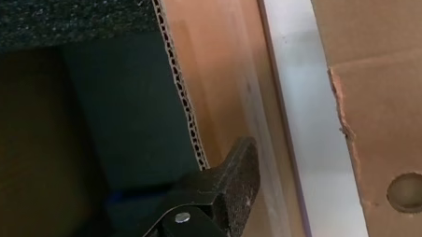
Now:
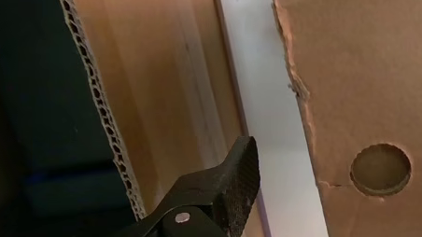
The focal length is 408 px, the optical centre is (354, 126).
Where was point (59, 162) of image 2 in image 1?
[131, 184]
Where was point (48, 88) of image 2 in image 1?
[124, 119]
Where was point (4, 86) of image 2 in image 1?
[90, 118]
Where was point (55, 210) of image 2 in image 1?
[128, 225]
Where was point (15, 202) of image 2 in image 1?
[95, 218]
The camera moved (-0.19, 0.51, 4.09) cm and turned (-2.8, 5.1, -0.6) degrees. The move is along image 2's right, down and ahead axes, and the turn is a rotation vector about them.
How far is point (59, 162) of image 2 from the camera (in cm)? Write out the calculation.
In image 1: (131, 184)
Lens distortion: too large to triangulate
Depth by eye ≈ 42.3 cm
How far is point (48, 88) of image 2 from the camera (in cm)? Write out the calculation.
In image 1: (124, 119)
Lens distortion: too large to triangulate
Depth by eye ≈ 39.5 cm
